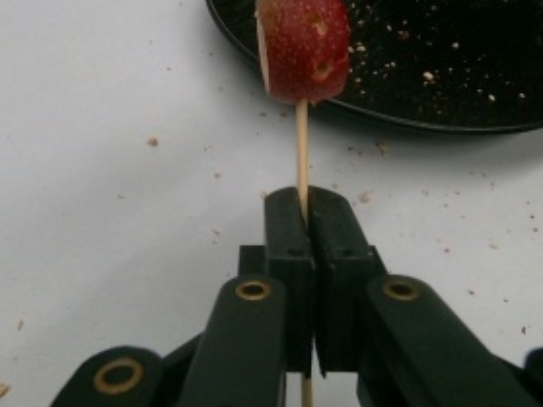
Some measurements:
Q: Checking: how far is the black plate located at 477,53 from my camera right now, in millimeters? Reply in plain English.
A: About 213 mm.
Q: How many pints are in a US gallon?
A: Eight pints
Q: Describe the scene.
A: A black gripper holds a thin skewer with a piece of red-skinned food on its end. Behind it, a dark round dish sprinkled with crumbs sits on a white surface. More small crumbs are scattered across the surface.
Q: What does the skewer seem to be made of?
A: It seems to be made of wood or bamboo.
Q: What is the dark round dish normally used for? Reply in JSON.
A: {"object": "dark round dish", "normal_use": "holding or serving food"}
